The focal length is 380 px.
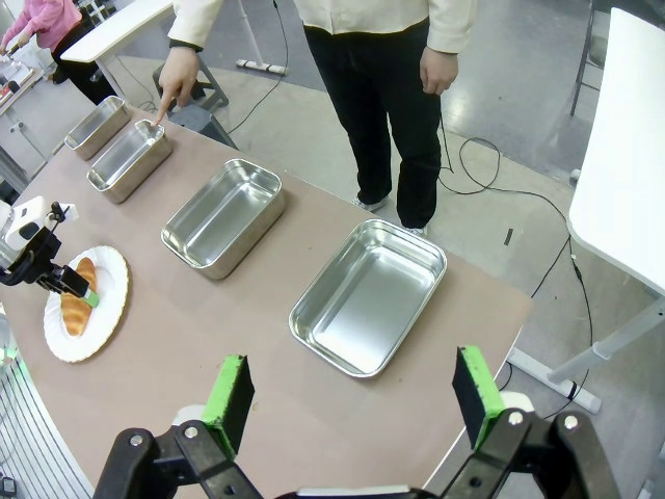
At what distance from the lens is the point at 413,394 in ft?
1.36

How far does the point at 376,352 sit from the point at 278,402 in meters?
0.14

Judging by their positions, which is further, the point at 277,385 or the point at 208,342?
the point at 208,342

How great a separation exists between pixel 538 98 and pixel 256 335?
2.17 meters

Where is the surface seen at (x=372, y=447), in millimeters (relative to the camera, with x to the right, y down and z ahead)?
(45, 219, 392)

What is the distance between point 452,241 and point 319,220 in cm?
107.9

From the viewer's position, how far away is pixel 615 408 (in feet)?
3.32

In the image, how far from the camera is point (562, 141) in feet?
5.47

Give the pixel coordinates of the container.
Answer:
(130, 158)

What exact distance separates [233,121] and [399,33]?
174.7 cm

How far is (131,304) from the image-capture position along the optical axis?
1.814 ft

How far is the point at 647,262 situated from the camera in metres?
0.43

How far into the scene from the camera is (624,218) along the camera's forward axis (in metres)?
0.47

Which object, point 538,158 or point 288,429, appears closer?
point 288,429

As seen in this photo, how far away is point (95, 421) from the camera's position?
0.46 meters

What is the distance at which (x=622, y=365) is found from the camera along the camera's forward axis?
1.08m

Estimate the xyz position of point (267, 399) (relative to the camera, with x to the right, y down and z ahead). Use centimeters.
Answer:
(-8.2, 17.9, 44.3)

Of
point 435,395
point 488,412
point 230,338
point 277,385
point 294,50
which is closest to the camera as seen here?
point 488,412
